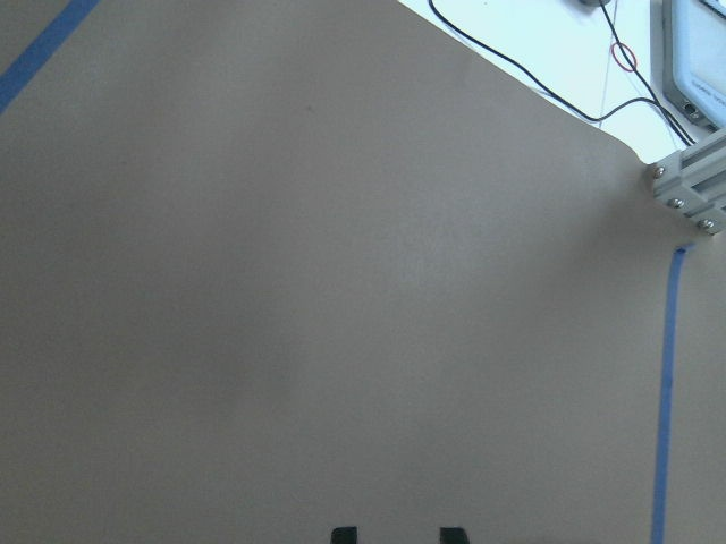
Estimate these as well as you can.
Let me know the depth of pixel 362,456. (in m) Just the number.

0.242

How much distance separates the camera from pixel 707,356, in m? Just the number.

0.365

Estimate depth: pixel 346,432. (in m) Just the number.

0.242

Looking at this photo, is pixel 278,143 farther from the camera than pixel 137,277?

Yes

please estimate depth for pixel 114,449
(in m) Just the number.

0.202

Compute the depth of pixel 529,147 in camera coordinates. (in m) Just the number.

0.357

